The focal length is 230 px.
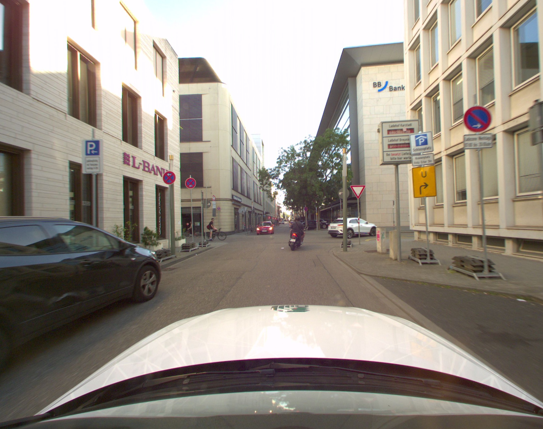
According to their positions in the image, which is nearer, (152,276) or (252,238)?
(152,276)

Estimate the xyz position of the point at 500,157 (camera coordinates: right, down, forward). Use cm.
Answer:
(717, -176, 677)

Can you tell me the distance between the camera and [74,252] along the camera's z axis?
3390mm

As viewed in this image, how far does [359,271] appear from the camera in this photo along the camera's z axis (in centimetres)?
625

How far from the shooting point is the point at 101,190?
935 cm

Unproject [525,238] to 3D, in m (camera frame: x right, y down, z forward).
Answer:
(7.59, 0.72, 6.37)

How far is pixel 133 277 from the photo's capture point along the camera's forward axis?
4296mm

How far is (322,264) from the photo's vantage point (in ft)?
24.8

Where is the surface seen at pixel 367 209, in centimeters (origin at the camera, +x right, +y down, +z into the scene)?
(1271, -60, 2959)

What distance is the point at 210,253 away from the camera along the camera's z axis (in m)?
11.6

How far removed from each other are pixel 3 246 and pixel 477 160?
39.1ft

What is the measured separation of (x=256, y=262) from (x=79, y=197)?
6.67 m

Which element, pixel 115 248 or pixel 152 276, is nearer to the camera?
pixel 115 248

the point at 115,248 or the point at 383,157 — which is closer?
the point at 115,248

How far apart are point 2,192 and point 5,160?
39.0 inches

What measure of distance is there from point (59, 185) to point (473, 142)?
11.4 m

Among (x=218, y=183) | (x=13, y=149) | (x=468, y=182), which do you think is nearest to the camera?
(x=13, y=149)

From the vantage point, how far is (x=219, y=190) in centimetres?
2753

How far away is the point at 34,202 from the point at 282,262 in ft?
24.2

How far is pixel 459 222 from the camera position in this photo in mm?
9023

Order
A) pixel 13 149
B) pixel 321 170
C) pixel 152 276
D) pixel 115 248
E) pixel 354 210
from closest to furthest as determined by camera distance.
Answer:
1. pixel 115 248
2. pixel 152 276
3. pixel 13 149
4. pixel 321 170
5. pixel 354 210

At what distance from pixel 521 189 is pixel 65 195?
14.2m

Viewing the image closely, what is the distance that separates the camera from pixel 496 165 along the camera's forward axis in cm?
687
